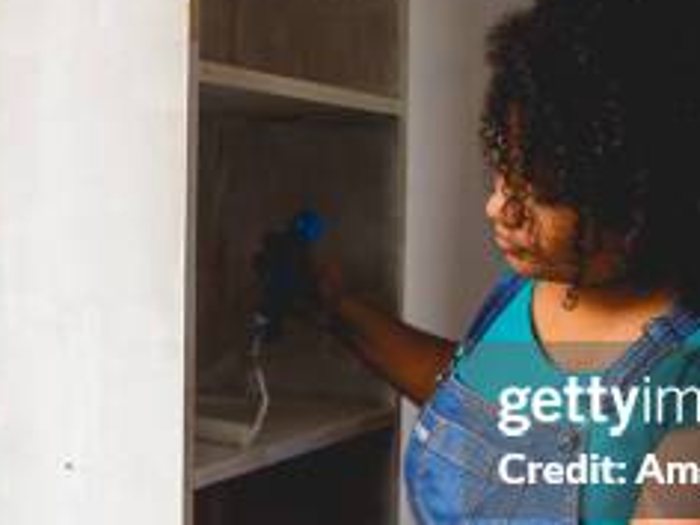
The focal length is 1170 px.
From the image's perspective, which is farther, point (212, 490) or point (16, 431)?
point (212, 490)

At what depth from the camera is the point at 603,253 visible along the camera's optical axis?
44.0 inches

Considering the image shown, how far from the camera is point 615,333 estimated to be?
1123 mm

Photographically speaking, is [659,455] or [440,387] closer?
[659,455]

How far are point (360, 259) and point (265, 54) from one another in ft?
1.08

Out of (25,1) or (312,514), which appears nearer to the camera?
(25,1)

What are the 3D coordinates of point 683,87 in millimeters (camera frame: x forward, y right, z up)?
(1062, 299, 158)

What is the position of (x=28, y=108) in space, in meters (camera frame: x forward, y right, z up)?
(1.14, -0.32, 0.15)

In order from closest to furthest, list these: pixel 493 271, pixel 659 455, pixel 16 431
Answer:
1. pixel 659 455
2. pixel 16 431
3. pixel 493 271

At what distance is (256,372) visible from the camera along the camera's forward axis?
1.52 meters

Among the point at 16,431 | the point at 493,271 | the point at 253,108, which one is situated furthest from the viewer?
the point at 493,271

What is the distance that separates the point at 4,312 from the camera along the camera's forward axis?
3.82 ft

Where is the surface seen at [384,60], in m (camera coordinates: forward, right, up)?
(1.58, 0.05, 0.27)

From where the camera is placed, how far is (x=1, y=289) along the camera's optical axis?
3.82ft

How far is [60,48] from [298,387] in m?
0.70

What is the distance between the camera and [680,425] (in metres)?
0.99

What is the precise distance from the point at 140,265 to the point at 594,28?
0.48 meters

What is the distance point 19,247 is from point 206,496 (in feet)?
1.86

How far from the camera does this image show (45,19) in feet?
3.71

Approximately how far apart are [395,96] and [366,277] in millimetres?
247

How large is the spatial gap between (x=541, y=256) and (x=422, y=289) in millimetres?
749

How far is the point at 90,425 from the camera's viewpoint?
3.71 ft

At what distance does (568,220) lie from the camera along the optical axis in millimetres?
1095
